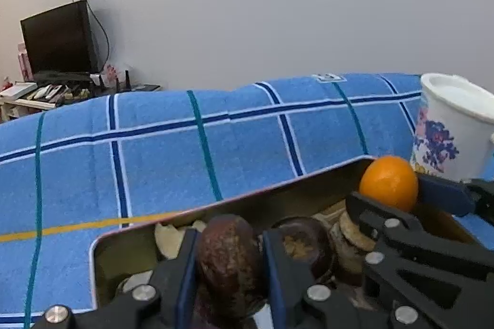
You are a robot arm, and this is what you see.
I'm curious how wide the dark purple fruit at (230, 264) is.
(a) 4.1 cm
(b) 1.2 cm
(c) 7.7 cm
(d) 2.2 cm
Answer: (d) 2.2 cm
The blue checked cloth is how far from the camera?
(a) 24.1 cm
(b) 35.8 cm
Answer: (a) 24.1 cm
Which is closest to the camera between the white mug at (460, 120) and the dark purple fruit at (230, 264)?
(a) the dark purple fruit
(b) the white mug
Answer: (a) the dark purple fruit
